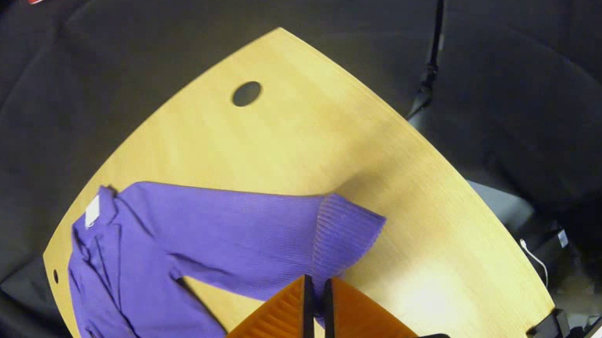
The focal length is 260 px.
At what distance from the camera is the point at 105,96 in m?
0.325

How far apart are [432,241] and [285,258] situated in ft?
0.524

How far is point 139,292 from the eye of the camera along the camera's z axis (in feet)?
0.950

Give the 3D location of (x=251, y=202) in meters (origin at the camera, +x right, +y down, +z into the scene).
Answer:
(-0.061, 0.047, 0.303)

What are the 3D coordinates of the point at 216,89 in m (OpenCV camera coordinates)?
(-0.154, -0.163, 0.417)

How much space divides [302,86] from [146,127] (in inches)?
13.25

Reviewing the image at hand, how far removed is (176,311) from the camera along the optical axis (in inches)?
10.41

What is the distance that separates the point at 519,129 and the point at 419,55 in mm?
390

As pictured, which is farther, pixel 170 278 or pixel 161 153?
pixel 161 153

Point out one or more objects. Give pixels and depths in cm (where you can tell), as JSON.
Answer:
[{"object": "ribbed cuff", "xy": [347, 233]}, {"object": "sweater", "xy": [122, 293], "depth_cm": 30.2}, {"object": "counter", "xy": [308, 146], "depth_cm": 31.3}, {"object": "white tag", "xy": [93, 209]}]

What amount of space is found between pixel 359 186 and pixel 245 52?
376 mm

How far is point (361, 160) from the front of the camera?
0.282 metres

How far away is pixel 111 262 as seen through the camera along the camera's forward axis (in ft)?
1.100

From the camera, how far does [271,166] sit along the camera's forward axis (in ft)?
1.041

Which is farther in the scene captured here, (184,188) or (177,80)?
(177,80)

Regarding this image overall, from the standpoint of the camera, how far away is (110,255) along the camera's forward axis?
1.120 ft

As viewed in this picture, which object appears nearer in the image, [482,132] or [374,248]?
[374,248]

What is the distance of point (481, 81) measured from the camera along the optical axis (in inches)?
20.42
